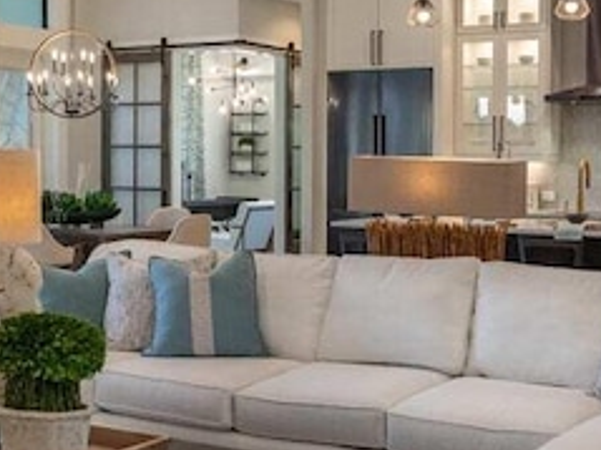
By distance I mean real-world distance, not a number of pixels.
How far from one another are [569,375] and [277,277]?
51.0 inches

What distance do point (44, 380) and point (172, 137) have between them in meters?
7.82

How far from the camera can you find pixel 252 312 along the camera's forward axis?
4.37 meters

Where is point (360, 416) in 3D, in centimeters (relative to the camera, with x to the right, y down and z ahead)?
(20, 63, 364)

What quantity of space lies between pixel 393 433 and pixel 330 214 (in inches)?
215

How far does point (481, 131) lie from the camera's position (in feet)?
28.1

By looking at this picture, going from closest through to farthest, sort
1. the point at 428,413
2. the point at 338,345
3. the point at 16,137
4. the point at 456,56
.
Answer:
1. the point at 428,413
2. the point at 338,345
3. the point at 456,56
4. the point at 16,137

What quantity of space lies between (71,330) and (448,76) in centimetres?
614

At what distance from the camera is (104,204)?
7.93 metres

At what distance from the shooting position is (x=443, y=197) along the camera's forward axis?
494 centimetres

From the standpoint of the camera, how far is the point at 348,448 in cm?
370

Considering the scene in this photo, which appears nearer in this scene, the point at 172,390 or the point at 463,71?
the point at 172,390

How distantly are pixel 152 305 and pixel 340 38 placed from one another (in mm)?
4928

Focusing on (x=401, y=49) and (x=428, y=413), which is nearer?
(x=428, y=413)

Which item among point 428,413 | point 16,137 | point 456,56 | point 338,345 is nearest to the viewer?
point 428,413

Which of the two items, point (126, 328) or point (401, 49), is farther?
point (401, 49)

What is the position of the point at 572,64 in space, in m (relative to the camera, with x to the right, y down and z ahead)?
(2.08, -1.23, 8.22)

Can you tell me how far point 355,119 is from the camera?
8.88m

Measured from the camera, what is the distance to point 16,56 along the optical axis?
1015cm

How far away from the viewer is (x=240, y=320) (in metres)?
4.33

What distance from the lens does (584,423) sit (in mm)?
3273

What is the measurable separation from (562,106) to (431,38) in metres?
1.17

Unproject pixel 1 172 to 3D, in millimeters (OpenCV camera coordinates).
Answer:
(-1356, -243, 5015)
